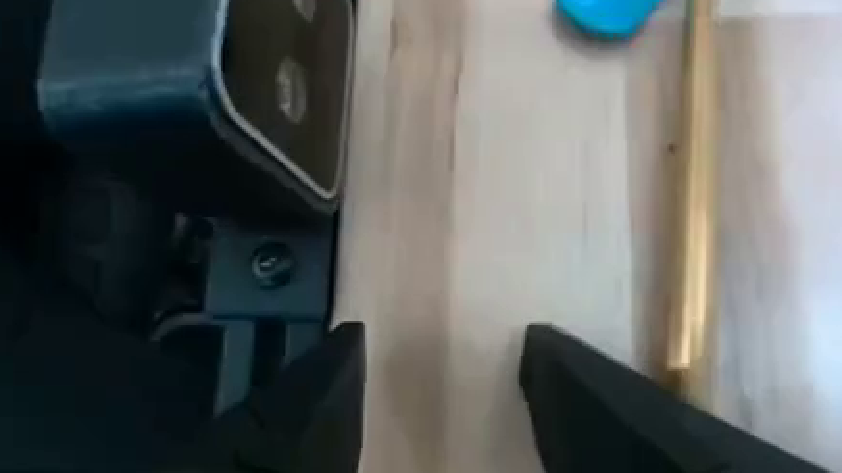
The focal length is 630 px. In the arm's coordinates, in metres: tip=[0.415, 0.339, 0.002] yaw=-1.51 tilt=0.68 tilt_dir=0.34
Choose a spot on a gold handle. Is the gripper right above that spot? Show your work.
Gold handle: at (694, 204)
Going straight down, the gripper lands at: (452, 347)
Gap right in the image ~ 0.039 m
Gap up in the image ~ 0.020 m
Image right, in the arm's axes = (cos(yaw), sin(yaw)) = (cos(-1.51), sin(-1.51)) = (0.061, -0.998)
Image up, in the arm's axes = (-sin(yaw), cos(yaw)) = (0.998, 0.061)
Move = gap right * image right + gap up * image up = 0.039 * (0.061, -0.998) + 0.020 * (0.998, 0.061) = (0.022, -0.038) m
New position = tip + move = (0.415, 0.339) + (0.022, -0.038) = (0.437, 0.301) m
Length of the move = sqrt(0.022**2 + (-0.038)**2) = 0.044 m
Lined up (within 0.02 m)? 0.044 >= 0.02, so no
